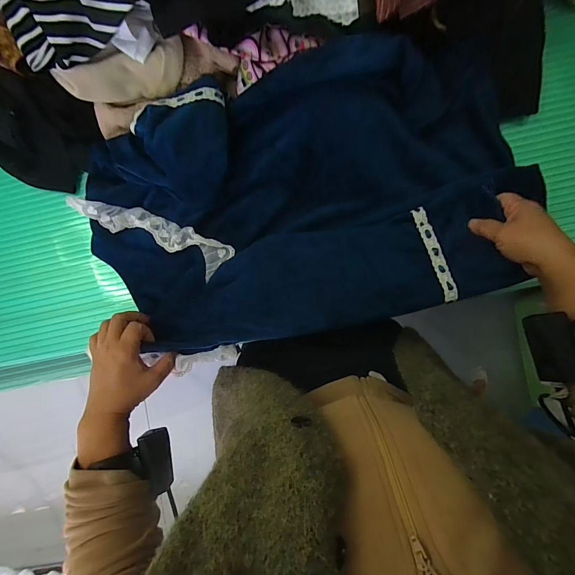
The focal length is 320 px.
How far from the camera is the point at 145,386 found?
38.5 centimetres

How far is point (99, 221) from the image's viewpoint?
473mm

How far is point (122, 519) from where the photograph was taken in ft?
1.032

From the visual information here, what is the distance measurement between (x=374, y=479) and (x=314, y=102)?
434mm

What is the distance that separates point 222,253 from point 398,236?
24.5 centimetres

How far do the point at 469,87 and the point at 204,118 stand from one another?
34.7cm

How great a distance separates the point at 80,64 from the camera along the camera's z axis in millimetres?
413

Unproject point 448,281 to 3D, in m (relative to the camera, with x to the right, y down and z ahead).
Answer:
(0.212, -0.005, 0.436)

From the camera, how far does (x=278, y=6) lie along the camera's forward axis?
1.251 feet

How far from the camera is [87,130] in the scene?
473mm

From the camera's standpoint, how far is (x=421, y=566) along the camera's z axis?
162 mm

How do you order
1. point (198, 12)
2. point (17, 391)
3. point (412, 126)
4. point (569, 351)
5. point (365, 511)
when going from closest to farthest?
point (365, 511), point (569, 351), point (198, 12), point (412, 126), point (17, 391)

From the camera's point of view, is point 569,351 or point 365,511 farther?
point 569,351

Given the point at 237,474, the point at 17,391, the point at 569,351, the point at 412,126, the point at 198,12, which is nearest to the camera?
the point at 237,474

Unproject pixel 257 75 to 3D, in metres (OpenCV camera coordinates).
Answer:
(-0.039, -0.265, 0.436)

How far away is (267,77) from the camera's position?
0.437 metres

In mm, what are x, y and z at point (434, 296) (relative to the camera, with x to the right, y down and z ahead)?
(199, 14, 445)

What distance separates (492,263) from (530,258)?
66mm

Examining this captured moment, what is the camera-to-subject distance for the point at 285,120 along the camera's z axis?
1.484 ft

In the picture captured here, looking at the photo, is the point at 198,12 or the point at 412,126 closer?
the point at 198,12

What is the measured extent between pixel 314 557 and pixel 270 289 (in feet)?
1.029

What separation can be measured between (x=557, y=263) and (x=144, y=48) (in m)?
0.531
